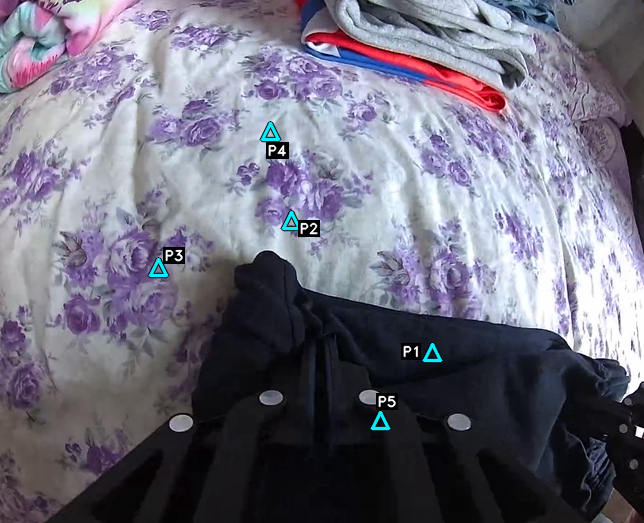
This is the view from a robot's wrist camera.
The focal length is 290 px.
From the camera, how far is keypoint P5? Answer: Around 6.2 cm.
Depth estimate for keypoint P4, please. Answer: Around 14.8 cm.
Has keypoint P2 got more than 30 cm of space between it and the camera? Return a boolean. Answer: False
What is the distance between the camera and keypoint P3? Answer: Around 11.2 cm.
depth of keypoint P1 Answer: Around 12.2 cm.
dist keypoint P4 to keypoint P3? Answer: Around 9.5 cm.
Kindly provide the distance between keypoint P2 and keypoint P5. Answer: Around 9.7 cm.
